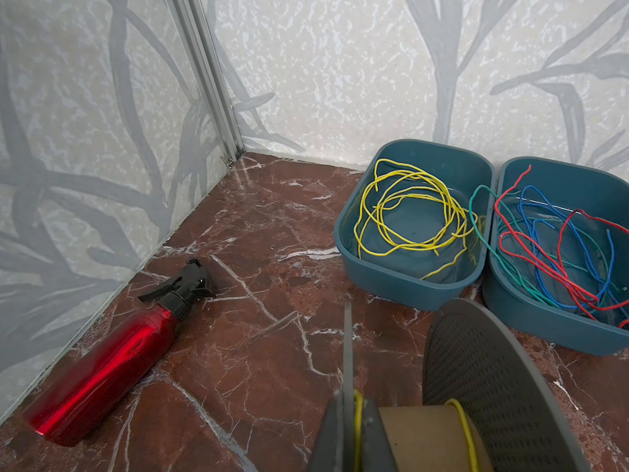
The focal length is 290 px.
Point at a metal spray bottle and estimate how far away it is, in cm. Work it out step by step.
Position in the image: (110, 366)
Endpoints: (107, 336), (144, 373)
Size in the image = sqrt((144 - 107)^2 + (373 - 336)^2) = 52 px
Actual size: about 4.7 cm
Depth = focal length * actual size / size in the image = 290 * 4.7 / 52 = 26.2 cm
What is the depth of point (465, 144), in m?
0.468
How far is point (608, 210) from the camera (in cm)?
38.3
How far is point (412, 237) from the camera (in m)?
0.399
